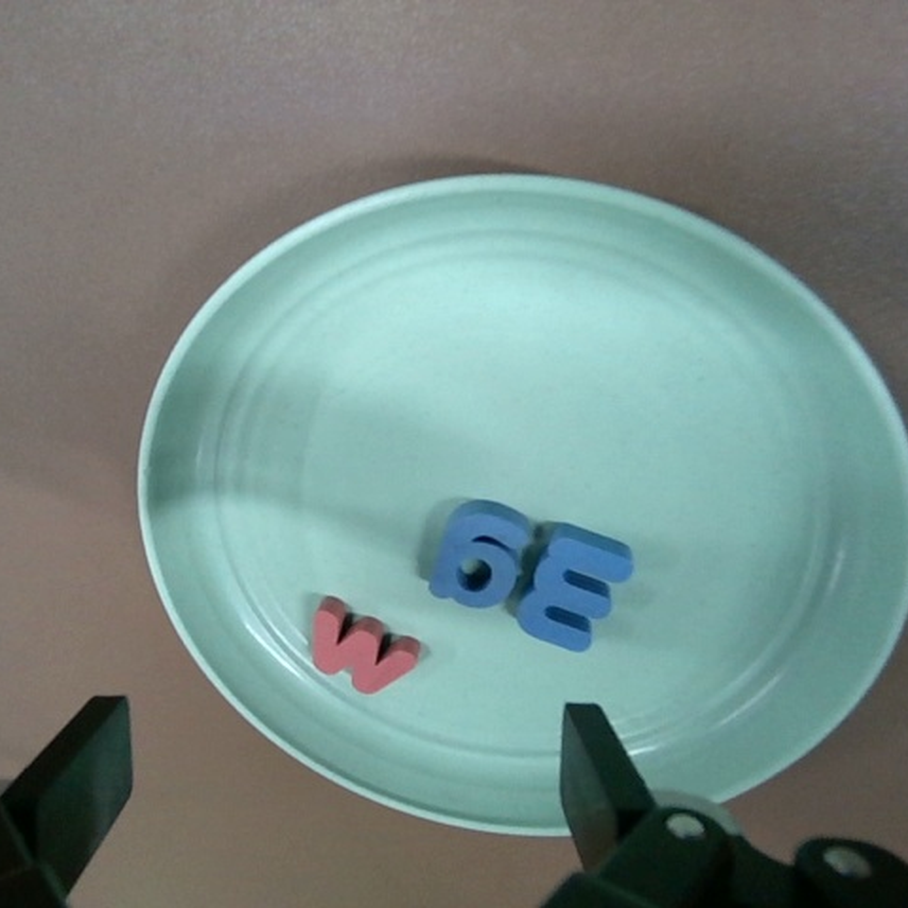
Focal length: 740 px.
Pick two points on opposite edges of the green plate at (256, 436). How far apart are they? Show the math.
Actual span ≈ 19.4 cm
Edges: (155, 580), (901, 422)
Apparent span = √((901 - 155)² + (580 - 422)²) = 763 px
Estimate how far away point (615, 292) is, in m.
0.176
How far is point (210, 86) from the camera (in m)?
0.179
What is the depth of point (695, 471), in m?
0.193
